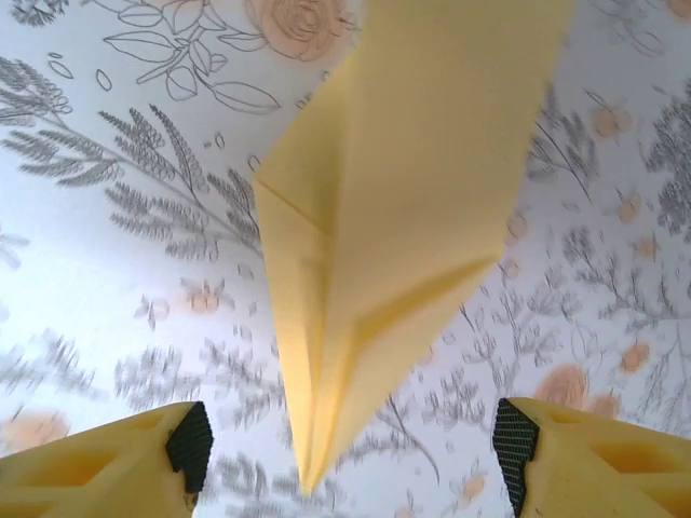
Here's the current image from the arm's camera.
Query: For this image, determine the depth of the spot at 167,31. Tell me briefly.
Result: The depth is 120 mm.
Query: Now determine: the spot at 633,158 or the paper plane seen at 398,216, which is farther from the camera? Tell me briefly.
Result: The spot at 633,158 is deeper.
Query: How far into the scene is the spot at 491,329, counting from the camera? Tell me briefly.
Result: About 195 mm.
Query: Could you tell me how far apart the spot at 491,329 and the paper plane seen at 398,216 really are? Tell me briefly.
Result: It's about 77 mm.
